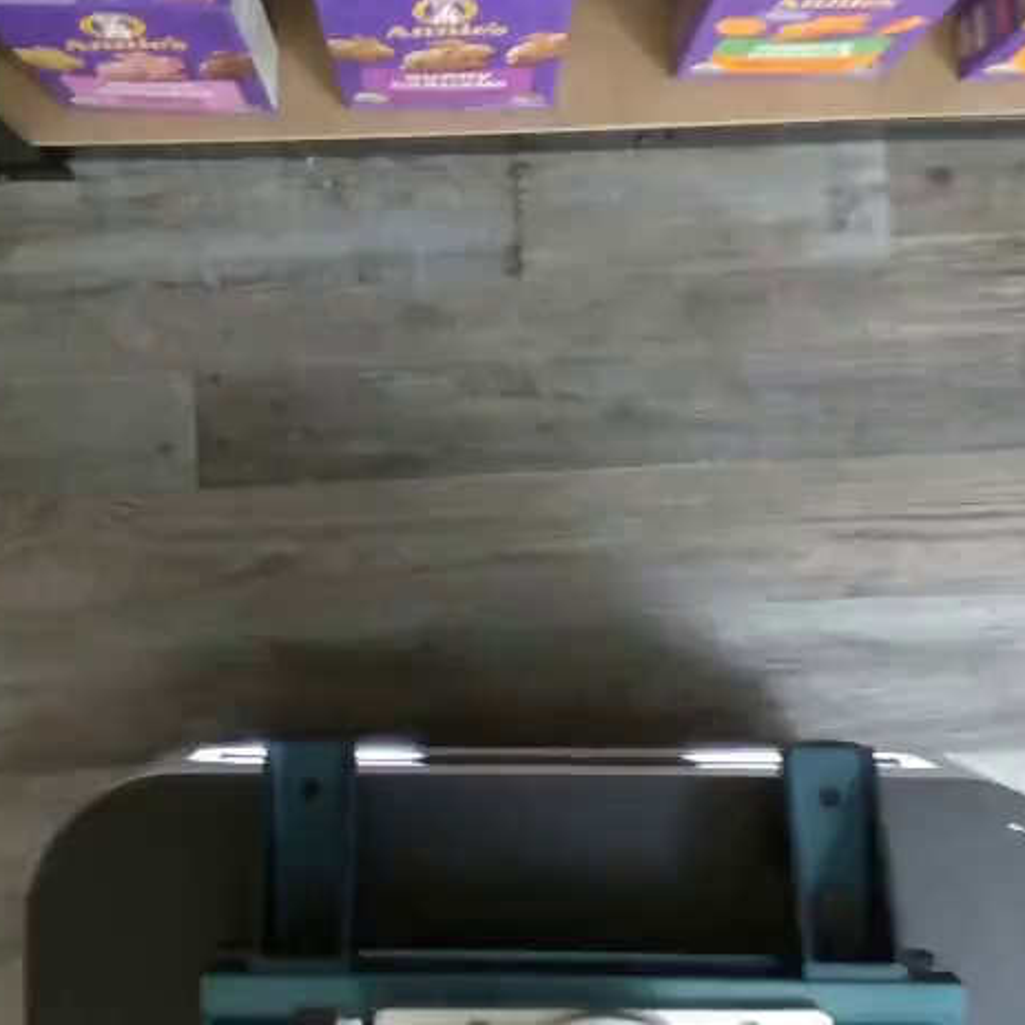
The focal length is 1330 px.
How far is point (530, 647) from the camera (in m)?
0.952
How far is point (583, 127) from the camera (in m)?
0.895
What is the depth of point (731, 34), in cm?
80.9
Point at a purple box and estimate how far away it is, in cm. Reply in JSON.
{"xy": [421, 34], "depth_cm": 75.6}
